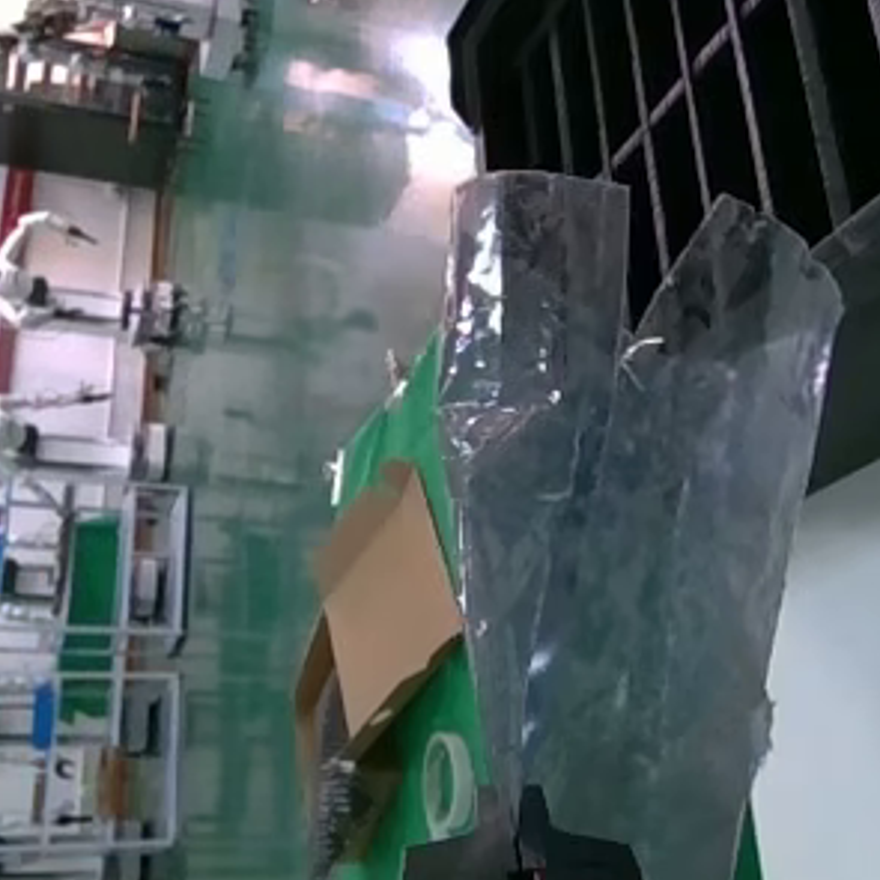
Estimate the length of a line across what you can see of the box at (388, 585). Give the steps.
Real span: about 30.7 cm
Edges: (365, 757), (405, 464)
Span in the image = sqrt((405 - 365)^2 + (757 - 464)^2) = 296 px
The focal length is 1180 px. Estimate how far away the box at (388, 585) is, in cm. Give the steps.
Distance = focal length * real span / span in the image = 1180 * 30.7 / 296 = 122.4 cm
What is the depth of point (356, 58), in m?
4.606
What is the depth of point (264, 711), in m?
4.832
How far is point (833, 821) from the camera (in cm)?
57.9
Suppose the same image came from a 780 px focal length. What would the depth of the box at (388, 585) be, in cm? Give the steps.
Distance = focal length * real span / span in the image = 780 * 30.7 / 296 = 80.9 cm
